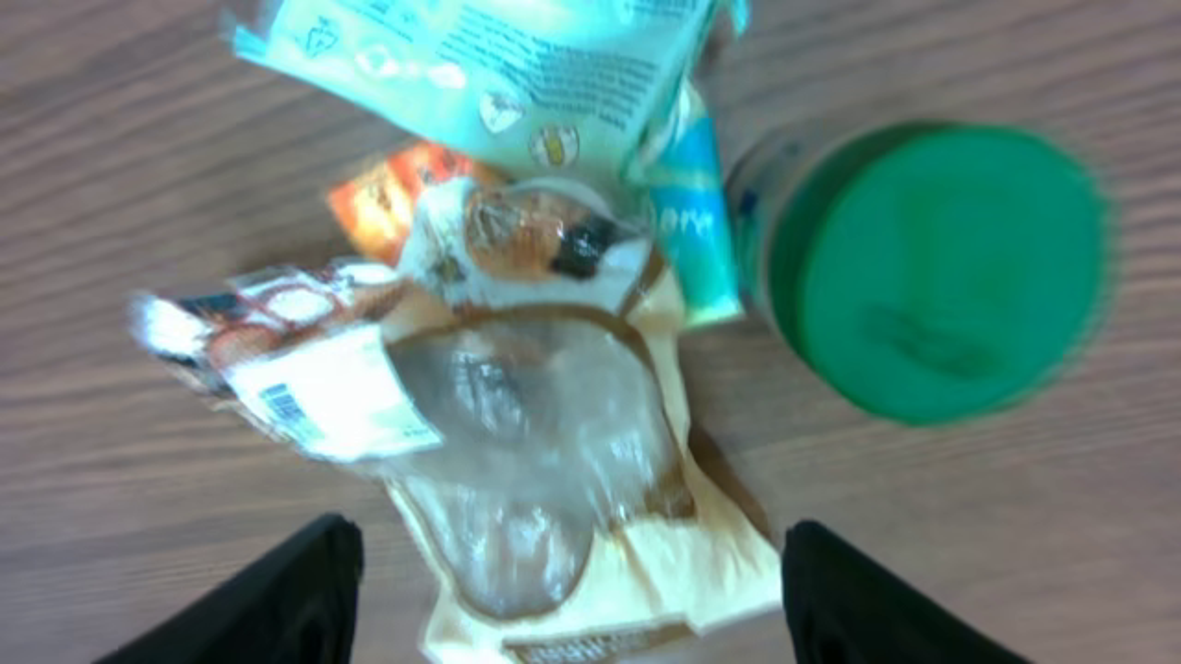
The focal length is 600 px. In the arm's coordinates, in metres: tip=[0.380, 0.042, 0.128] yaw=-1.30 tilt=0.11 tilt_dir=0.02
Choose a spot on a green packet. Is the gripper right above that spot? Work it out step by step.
Green packet: pixel (530, 82)
Where the gripper would land: (579, 364)
Offset right in the picture ~ -0.012 m
Offset up in the picture ~ 0.074 m
Picture right, in the arm's axes = (cos(yaw), sin(yaw)) = (cos(-1.30), sin(-1.30)) = (0.267, -0.964)
Picture up, in the arm's axes = (-sin(yaw), cos(yaw)) = (0.964, 0.267)
Move = offset right * picture right + offset up * picture up = -0.012 * (0.267, -0.964) + 0.074 * (0.964, 0.267) = (0.068, 0.031) m
New position = tip + move = (0.380, 0.042) + (0.068, 0.031) = (0.448, 0.073) m
Distance to move = sqrt(0.068**2 + 0.031**2) = 0.075 m
Lined up (within 0.02 m)? 0.075 >= 0.02, so no
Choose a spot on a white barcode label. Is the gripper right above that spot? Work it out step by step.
White barcode label: pixel (325, 393)
Where the gripper would land: (579, 364)
Offset right in the picture ~ -0.070 m
Offset up in the picture ~ -0.006 m
Picture right, in the arm's axes = (cos(yaw), sin(yaw)) = (cos(-1.30), sin(-1.30)) = (0.267, -0.964)
Picture up, in the arm's axes = (-sin(yaw), cos(yaw)) = (0.964, 0.267)
Move = offset right * picture right + offset up * picture up = -0.070 * (0.267, -0.964) + (-0.006) * (0.964, 0.267) = (-0.024, 0.066) m
New position = tip + move = (0.380, 0.042) + (-0.024, 0.066) = (0.356, 0.108) m
Distance to move = sqrt((-0.024)**2 + 0.066**2) = 0.070 m
Lined up (within 0.02 m)? 0.070 >= 0.02, so no
